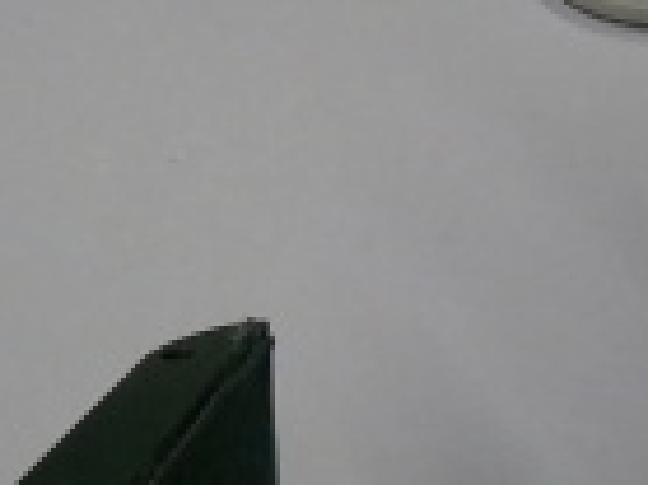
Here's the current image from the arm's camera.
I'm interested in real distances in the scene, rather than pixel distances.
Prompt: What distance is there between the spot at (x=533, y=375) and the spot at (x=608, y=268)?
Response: 2.4 cm

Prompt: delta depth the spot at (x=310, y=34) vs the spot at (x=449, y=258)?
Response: 4.4 cm

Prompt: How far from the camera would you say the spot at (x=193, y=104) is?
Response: 21.6 cm

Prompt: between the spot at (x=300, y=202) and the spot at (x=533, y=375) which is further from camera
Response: the spot at (x=300, y=202)

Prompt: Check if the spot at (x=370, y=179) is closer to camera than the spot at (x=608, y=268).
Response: no

